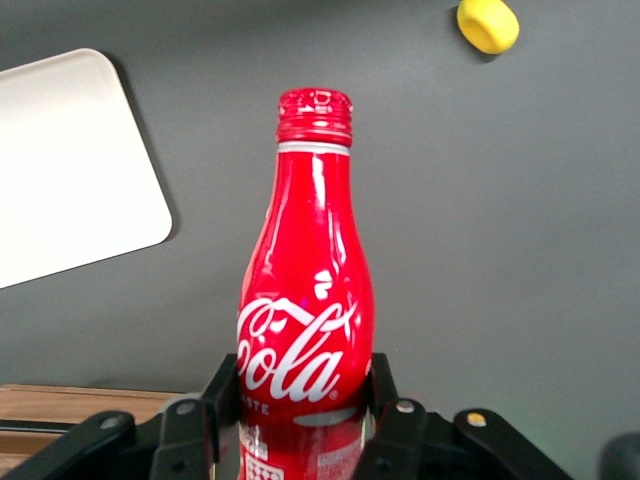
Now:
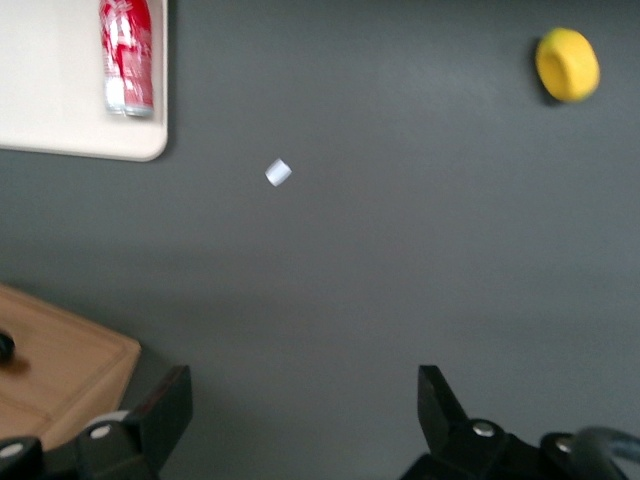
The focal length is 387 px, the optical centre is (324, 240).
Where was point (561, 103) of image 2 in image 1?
[495, 55]
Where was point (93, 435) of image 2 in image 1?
on the gripper
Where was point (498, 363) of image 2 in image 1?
[528, 300]
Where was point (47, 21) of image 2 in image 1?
[41, 161]
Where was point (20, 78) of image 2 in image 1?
[37, 215]
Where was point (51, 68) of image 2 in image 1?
[57, 197]
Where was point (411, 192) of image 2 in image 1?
[394, 182]
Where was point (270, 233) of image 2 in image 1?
hidden
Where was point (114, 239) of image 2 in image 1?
[160, 316]
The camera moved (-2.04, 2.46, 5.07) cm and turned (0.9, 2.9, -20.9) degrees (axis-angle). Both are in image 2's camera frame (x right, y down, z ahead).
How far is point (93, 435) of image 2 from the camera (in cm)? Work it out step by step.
Same point in image 1: it moves with the camera, so can't triangulate
Depth ≈ 9.6 cm
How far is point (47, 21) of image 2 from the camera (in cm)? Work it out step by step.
Same point in image 1: (41, 161)
Lens distortion: small
With the camera's turn undone = (41, 161) rotated by (-0.9, -2.9, 20.9) degrees = (60, 62)
Parallax in y = 62 − 21 = 41 px
Pixels from centre = 62 − 240 = -178 px
Depth = (focal length × move down − pixels from centre × move ahead) / parallax = (387 × 2.46 − (-178) × 5.07) / 41 = (952.02 − (-902.46)) / 41 = 1854.48 / 41 = 45.2 cm
